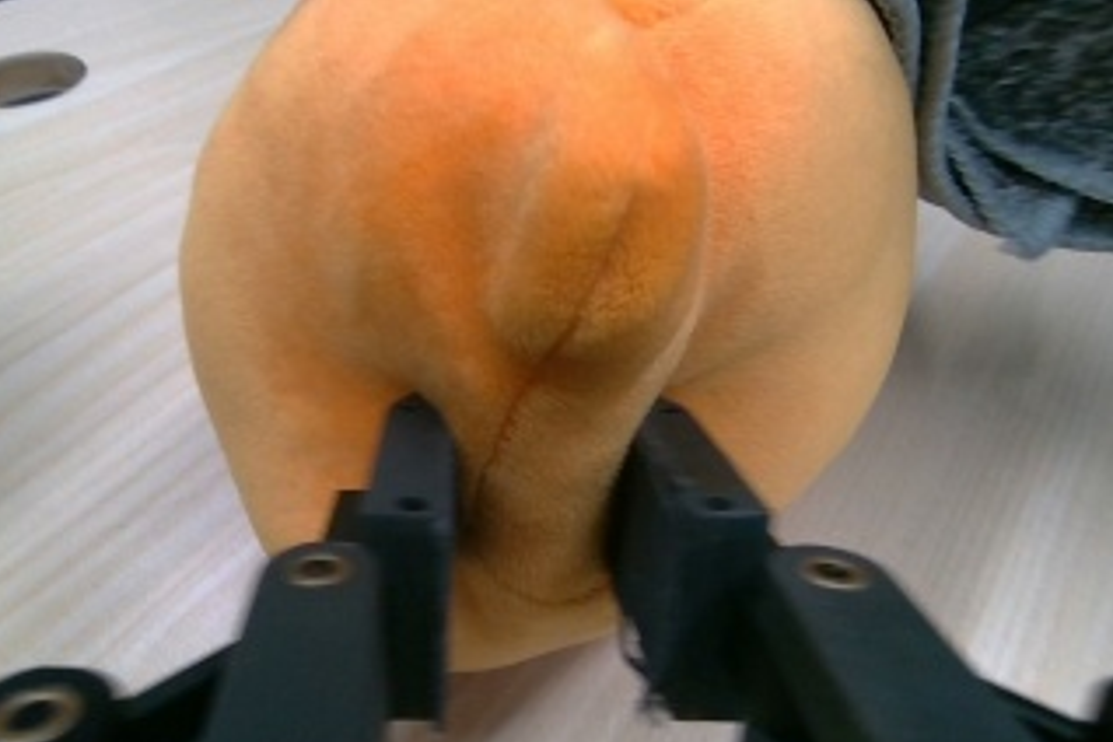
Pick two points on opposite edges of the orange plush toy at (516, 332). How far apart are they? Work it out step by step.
Actual span ≈ 10.2 cm
Endpoints: (190, 332), (894, 332)
Span in the image = 894 − 190 = 704 px
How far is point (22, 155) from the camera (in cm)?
26.9
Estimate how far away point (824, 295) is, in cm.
9.4
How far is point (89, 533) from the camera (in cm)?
16.7
